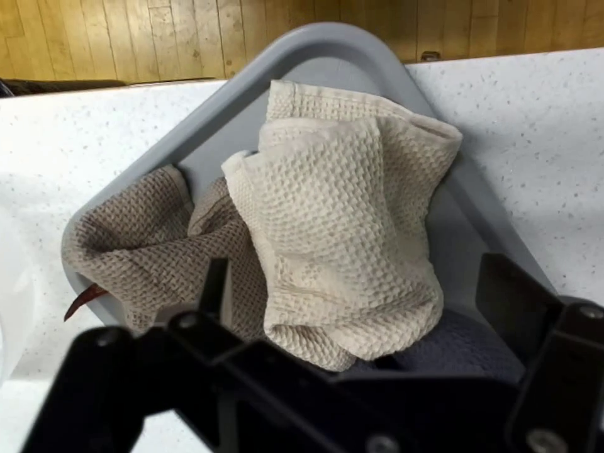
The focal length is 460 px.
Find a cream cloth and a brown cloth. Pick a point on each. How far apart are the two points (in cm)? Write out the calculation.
Cream cloth: pixel (345, 238), depth ≈ 25.6 cm
Brown cloth: pixel (163, 263), depth ≈ 28.9 cm
Gap across the image ≈ 11.0 cm
Depth gap = 28.9 − 25.6 = 3.3 cm
Total distance = √(gap across the image² + depth gap²) = √(11.0² + 3.3²) = 11.5 cm
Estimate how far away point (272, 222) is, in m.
0.278
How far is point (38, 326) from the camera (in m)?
0.422
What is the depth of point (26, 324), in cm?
34.9
